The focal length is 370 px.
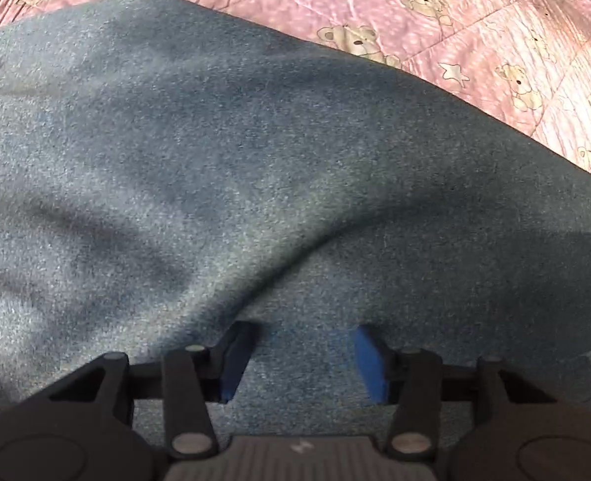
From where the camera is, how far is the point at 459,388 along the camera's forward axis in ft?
0.292

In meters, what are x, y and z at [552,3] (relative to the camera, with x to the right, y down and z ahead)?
(0.427, -0.403, 0.408)

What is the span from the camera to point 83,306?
0.476ft

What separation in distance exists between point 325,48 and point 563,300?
23.2cm

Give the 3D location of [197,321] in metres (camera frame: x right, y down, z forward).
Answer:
(-0.043, 0.035, 0.154)

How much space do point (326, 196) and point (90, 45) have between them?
0.526ft

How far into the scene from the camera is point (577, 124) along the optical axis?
0.972ft

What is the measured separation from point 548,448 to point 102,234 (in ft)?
0.582

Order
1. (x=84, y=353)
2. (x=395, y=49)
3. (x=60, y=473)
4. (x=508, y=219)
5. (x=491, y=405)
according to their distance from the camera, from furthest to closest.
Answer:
1. (x=395, y=49)
2. (x=508, y=219)
3. (x=84, y=353)
4. (x=491, y=405)
5. (x=60, y=473)

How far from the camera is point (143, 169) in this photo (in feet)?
0.542

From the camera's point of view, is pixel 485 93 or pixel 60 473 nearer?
pixel 60 473

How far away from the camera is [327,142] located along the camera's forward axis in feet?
0.594

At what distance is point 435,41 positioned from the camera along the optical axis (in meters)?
0.269

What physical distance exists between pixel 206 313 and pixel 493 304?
6.22 inches

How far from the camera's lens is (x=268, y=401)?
153mm

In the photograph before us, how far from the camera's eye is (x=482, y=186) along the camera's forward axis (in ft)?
0.654

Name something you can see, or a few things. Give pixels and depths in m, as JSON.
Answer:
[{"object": "grey garment", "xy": [201, 170], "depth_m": 0.173}]

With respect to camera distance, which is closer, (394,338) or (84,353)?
(84,353)
